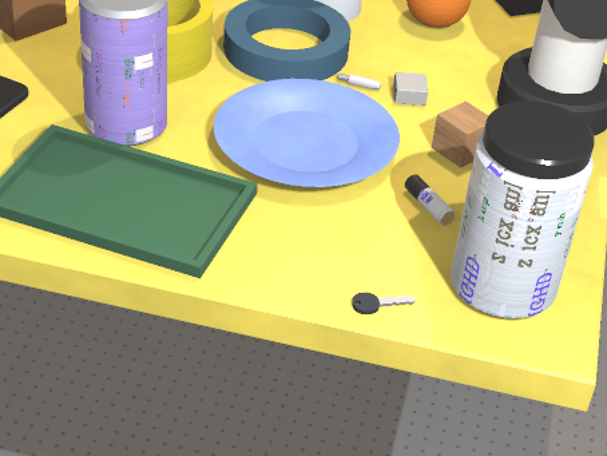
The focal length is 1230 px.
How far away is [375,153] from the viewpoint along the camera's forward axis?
979 mm

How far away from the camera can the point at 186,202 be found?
926 mm

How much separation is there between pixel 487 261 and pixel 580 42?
260 millimetres

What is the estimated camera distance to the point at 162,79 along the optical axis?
959mm

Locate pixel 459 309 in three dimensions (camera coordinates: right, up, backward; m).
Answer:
(0.110, -0.057, -0.862)

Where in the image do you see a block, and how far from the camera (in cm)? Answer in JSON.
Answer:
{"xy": [411, 88], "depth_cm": 105.0}

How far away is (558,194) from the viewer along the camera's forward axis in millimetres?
783

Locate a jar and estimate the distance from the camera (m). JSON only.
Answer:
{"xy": [522, 207], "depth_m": 0.790}

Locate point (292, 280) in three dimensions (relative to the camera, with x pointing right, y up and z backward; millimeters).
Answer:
(-8, -37, -872)

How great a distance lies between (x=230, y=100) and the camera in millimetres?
1015

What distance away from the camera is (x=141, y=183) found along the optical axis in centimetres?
94.0

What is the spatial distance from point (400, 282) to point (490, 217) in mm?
101

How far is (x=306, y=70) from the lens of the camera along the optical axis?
1.061m

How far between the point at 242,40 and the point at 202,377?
0.703 m

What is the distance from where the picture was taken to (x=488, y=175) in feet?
2.602

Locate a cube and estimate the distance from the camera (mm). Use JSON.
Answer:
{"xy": [459, 133], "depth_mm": 977}

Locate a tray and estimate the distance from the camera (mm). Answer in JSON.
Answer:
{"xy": [122, 199], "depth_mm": 923}
